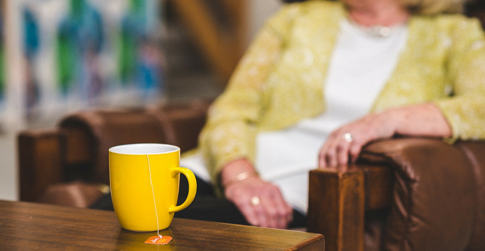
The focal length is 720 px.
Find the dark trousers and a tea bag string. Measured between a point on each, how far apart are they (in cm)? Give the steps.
Dark trousers: pixel (205, 207), depth ≈ 116.4 cm
Tea bag string: pixel (153, 198), depth ≈ 87.2 cm
Gap across the image ≈ 6.5 cm
Depth gap = 116.4 - 87.2 = 29.2 cm
Distance = √(gap across the image² + depth gap²) = √(6.5² + 29.2²) = 29.9 cm
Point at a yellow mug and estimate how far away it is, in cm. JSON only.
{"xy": [147, 185], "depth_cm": 86.7}
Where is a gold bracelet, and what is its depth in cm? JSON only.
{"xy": [239, 177], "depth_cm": 128.8}
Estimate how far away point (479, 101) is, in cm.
124.3
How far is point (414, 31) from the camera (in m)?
1.440
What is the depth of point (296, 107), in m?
1.455
